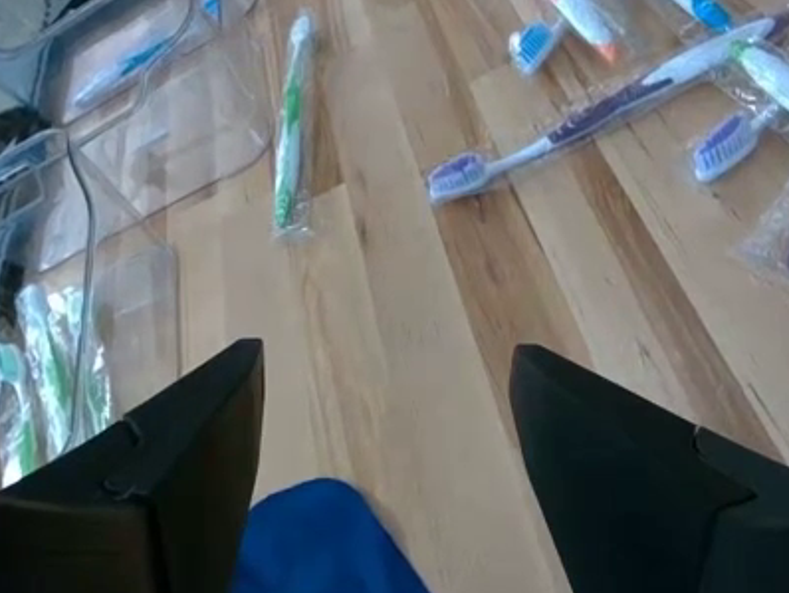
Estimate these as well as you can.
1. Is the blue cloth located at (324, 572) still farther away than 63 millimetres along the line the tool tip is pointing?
Yes
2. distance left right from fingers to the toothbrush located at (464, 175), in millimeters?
57 to the right
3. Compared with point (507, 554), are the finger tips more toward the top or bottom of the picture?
Top
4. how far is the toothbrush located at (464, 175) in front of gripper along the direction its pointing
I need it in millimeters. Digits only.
237
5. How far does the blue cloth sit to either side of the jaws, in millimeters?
15 to the left
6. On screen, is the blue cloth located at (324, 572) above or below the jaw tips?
Below
